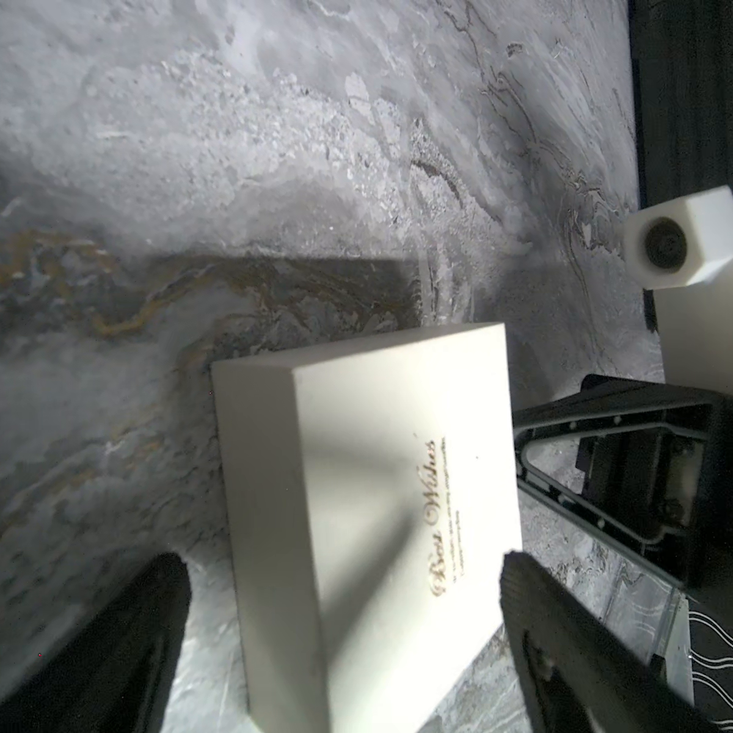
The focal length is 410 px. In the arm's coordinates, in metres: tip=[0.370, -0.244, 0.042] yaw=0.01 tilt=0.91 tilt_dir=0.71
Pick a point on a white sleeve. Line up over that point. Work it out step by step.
White sleeve: pixel (370, 457)
Going straight down, the gripper lands at: (346, 578)
Gap right in the image ≈ 0.002 m
Gap up in the image ≈ 0.027 m
Image right, in the arm's axes = (cos(yaw), sin(yaw)) = (cos(0.01), sin(0.01)) = (1.000, 0.010)
Image up, in the arm's axes = (-sin(yaw), cos(yaw)) = (-0.010, 1.000)
Move = gap right × image right + gap up × image up = 0.002 × (1.000, 0.010) + 0.027 × (-0.010, 1.000) = (0.002, 0.027) m
Goal = tip + move = (0.370, -0.244) + (0.002, 0.027) = (0.372, -0.217) m
Length of the move = √(0.002² + 0.027²) = 0.027 m
Already lined up (within 0.02 m)? 0.027 ≥ 0.02, so no
